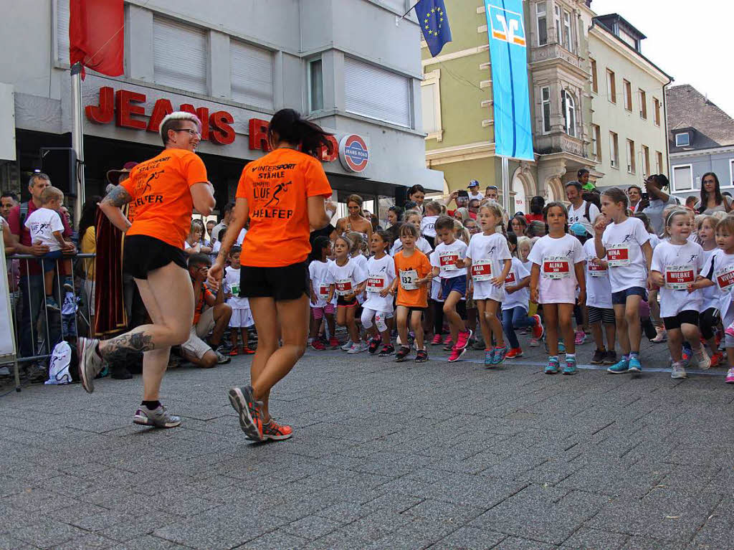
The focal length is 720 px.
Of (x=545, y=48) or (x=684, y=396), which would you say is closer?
(x=684, y=396)

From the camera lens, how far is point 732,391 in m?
5.94

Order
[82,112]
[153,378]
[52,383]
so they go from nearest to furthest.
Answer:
[153,378], [52,383], [82,112]

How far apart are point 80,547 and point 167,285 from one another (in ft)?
7.29

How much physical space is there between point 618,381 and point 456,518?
4075 millimetres

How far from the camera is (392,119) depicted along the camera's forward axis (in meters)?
22.7

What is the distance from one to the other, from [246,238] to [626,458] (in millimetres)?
2591

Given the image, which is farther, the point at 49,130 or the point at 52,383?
the point at 49,130

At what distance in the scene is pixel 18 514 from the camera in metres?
3.24

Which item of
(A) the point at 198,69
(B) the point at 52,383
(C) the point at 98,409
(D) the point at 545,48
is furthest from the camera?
(D) the point at 545,48

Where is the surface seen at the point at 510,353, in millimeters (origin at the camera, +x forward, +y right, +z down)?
(8734, 1740, 959)

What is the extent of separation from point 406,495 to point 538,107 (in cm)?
3439

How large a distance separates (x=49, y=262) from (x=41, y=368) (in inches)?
47.5

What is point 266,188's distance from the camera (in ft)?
14.8

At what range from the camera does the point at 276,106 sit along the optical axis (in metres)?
19.5

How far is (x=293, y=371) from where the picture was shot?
25.9ft

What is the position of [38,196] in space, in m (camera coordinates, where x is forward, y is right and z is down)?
(8.47, -3.88, -0.92)

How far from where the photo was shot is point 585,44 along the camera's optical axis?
3897cm

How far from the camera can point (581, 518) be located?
119 inches

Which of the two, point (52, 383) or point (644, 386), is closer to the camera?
point (644, 386)

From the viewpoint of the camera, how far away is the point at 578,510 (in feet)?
10.2

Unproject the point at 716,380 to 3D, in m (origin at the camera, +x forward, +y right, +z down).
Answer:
(6.48, 3.16, 0.95)

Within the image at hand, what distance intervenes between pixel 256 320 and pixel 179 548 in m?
1.92
